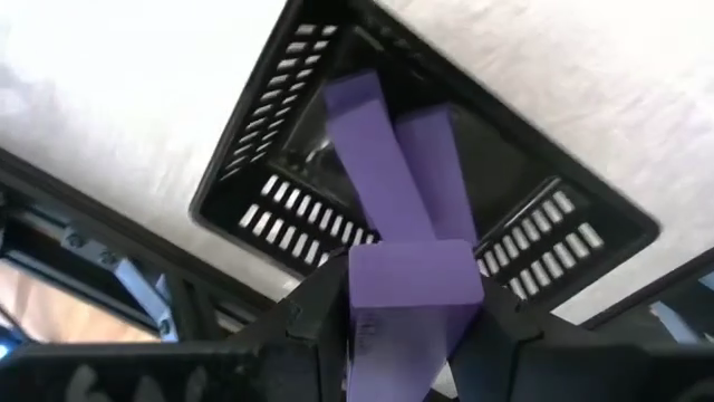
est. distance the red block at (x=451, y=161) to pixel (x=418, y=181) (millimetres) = not found
distance camera to the purple block at (x=411, y=278) (millimetres) = 74
